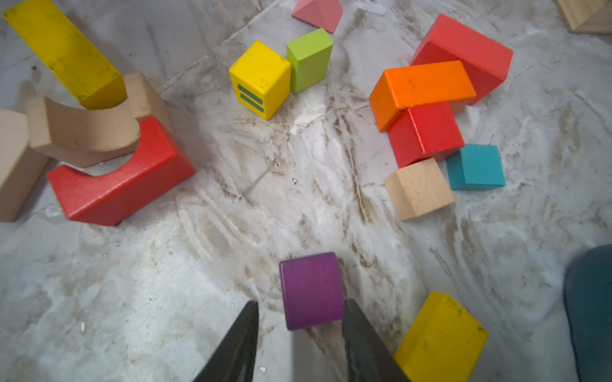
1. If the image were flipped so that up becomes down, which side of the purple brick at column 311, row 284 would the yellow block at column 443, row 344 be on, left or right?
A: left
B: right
B
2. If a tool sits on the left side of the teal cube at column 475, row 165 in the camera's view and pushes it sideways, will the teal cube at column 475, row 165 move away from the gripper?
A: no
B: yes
B
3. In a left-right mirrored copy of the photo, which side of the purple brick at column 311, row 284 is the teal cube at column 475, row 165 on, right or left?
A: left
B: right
A
